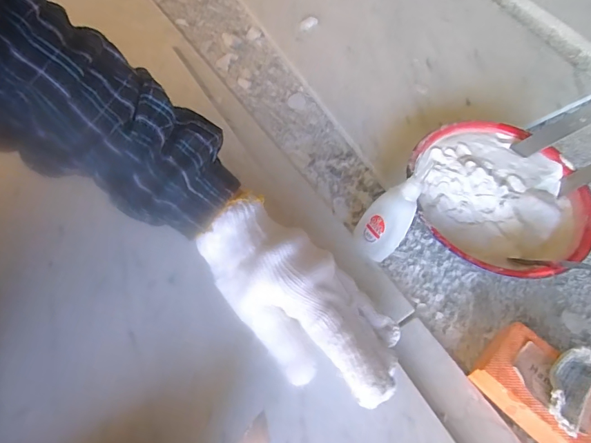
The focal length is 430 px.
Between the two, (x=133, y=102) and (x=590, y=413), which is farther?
(x=590, y=413)

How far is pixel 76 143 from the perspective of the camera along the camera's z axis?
0.277m

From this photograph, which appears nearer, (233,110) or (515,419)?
(515,419)

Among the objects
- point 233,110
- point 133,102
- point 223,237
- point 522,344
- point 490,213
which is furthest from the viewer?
point 233,110

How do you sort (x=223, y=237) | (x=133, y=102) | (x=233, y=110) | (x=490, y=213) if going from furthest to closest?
(x=233, y=110)
(x=490, y=213)
(x=223, y=237)
(x=133, y=102)

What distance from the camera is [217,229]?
0.313 m

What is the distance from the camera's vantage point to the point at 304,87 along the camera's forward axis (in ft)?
1.652

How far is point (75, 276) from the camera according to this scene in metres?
0.361

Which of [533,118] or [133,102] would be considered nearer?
[133,102]

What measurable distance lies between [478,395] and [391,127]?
27.9 centimetres

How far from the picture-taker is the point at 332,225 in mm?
410

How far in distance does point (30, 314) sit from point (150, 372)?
107mm

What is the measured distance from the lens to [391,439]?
0.312 metres

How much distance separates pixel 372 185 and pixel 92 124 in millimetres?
272

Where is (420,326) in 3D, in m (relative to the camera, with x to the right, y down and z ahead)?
(0.106, 0.089, 0.368)

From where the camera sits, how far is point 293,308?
0.970 feet

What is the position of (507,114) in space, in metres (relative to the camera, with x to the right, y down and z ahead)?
(0.233, -0.118, 0.483)

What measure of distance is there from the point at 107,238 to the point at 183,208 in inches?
4.68

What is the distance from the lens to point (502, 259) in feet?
1.254

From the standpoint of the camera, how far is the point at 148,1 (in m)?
0.565

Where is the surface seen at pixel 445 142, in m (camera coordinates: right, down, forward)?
(0.146, -0.077, 0.424)

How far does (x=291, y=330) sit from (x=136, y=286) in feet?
0.465

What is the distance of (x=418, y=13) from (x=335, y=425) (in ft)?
1.622
